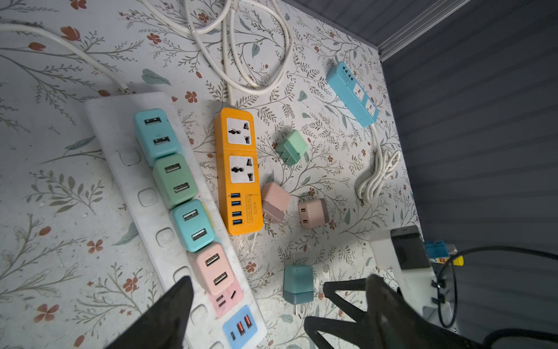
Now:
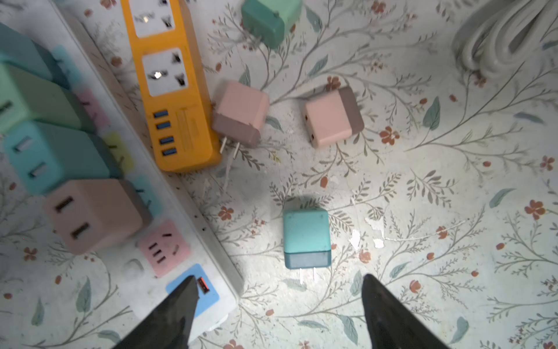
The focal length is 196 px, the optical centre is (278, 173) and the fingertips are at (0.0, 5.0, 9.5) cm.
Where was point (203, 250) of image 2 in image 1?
[251, 294]
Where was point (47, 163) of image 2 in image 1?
[207, 230]
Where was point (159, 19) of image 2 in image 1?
[242, 136]
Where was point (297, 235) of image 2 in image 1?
[299, 281]
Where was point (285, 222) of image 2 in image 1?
[287, 273]
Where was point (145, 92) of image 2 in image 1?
[228, 179]
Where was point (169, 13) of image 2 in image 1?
[249, 135]
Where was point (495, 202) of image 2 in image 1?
[367, 264]
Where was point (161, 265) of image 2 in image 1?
[221, 307]
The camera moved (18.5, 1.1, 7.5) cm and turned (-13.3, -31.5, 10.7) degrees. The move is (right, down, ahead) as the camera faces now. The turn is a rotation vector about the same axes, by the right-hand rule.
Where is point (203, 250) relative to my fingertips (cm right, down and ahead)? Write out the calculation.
In image 1: (251, 294)
Lens distortion: small
Corrected for the turn = (251, 294) rotated by (13.3, 31.5, -10.7) degrees = (380, 239)
Parallax in x = 380 - 203 = 177 px
Pixels from centre = 380 - 278 = 102 px
Depth = (focal length × move right - pixels from centre × move ahead) / parallax = (196 × 18.5 - 102 × 7.5) / 177 = (3626 - 765) / 177 = 2861 / 177 = 16.2 cm
Right of the camera ≈ -6.2 cm
Down from the camera ≈ 5.9 cm
Offset = (right, down, depth) - fingertips = (-6.2, 5.9, 16.2) - (0.0, 5.0, 9.5) = (-6.2, 0.9, 6.7) cm
Would closing now pinch that exact spot? no
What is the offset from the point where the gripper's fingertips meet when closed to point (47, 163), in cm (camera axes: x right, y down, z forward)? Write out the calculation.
In image 1: (207, 230)
Lens distortion: small
Corrected for the turn = (207, 230) rotated by (13.3, 31.5, -10.7) degrees = (325, 183)
Parallax in x = 325 - 47 = 278 px
Pixels from centre = 325 - 278 = 47 px
Depth = (focal length × move right - pixels from centre × move ahead) / parallax = (196 × 18.5 - 47 × 7.5) / 278 = (3626 - 352.5) / 278 = 3273.5 / 278 = 11.8 cm
Right of the camera = (x - centre x) × depth / focal length = (47 - 278) × 11.8 / 196 = -13.9 cm
Down from the camera = (y - centre y) × depth / focal length = (163 - 173) × 11.8 / 196 = -0.6 cm
Offset = (right, down, depth) - fingertips = (-13.9, -0.6, 11.8) - (0.0, 5.0, 9.5) = (-13.9, -5.6, 2.3) cm
Would closing now pinch that exact spot? no
